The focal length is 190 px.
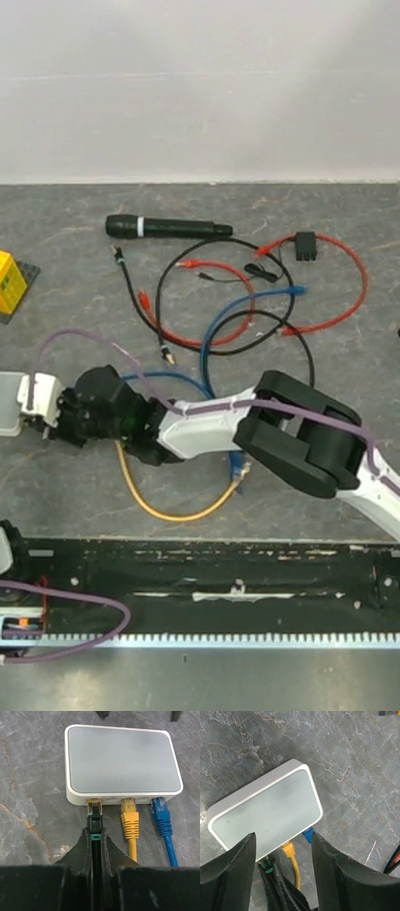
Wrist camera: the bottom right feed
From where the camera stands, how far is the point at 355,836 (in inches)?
11.56

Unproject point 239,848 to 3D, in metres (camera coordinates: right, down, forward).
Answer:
(-0.035, 0.021, 0.107)

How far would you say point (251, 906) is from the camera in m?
0.26

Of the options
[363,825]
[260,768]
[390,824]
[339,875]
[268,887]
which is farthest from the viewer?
[390,824]

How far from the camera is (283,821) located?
188 millimetres

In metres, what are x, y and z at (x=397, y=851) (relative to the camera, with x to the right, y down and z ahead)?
(0.176, 0.075, 0.362)

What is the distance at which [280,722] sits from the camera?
0.574ft

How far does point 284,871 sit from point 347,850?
0.343 ft

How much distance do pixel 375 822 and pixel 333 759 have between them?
0.13 m

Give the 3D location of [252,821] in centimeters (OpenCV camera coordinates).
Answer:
(-4.2, 0.9, 17.1)

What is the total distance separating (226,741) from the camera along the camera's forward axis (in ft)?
0.53

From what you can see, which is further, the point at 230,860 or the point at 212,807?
the point at 212,807

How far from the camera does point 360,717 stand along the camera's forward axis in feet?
0.69

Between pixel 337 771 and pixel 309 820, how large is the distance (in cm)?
6.9

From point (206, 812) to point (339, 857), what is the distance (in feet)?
0.43

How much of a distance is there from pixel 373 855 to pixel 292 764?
0.779 ft

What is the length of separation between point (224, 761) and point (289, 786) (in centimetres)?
6.2

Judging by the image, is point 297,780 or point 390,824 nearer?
point 297,780

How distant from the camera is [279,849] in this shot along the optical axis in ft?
0.78

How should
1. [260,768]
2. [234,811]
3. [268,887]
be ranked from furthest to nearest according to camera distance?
1. [268,887]
2. [260,768]
3. [234,811]

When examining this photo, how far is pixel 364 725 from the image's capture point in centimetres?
21.7

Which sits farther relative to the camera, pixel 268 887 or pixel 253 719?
pixel 268 887

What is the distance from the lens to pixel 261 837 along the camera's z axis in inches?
7.29
